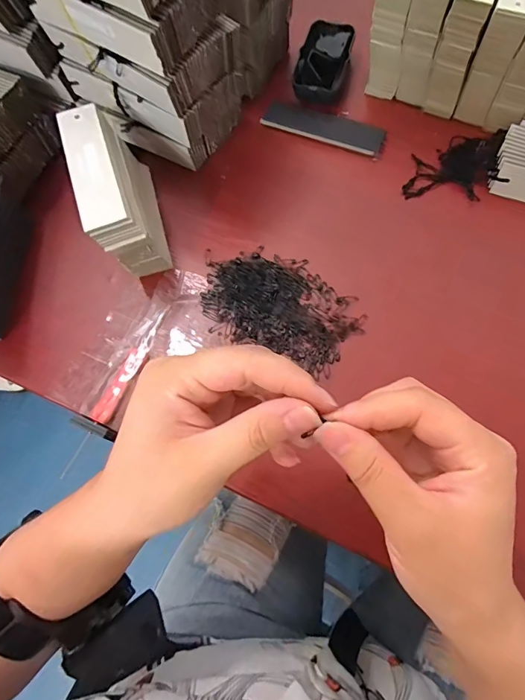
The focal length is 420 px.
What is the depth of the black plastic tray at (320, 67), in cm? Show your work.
Opposite edges: (328, 21), (315, 103)
Actual span ≈ 9.1 cm
Span in pixels = √((328 - 315)² + (103 - 21)²) = 83 px
Distance = focal length · actual span / span in pixels = 420 · 9.1 / 83 = 46.0 cm
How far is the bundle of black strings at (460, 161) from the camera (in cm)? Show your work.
Opposite edges: (402, 195), (506, 130)
Actual span ≈ 12.1 cm
Span in pixels = √((506 - 402)² + (195 - 130)²) = 123 px
Distance = focal length · actual span / span in pixels = 420 · 12.1 / 123 = 41.3 cm
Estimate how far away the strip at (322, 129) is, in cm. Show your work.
Opposite edges: (266, 109), (383, 145)
Actual span ≈ 12.9 cm
Span in pixels = √((383 - 266)² + (145 - 109)²) = 122 px
Distance = focal length · actual span / span in pixels = 420 · 12.9 / 122 = 44.4 cm
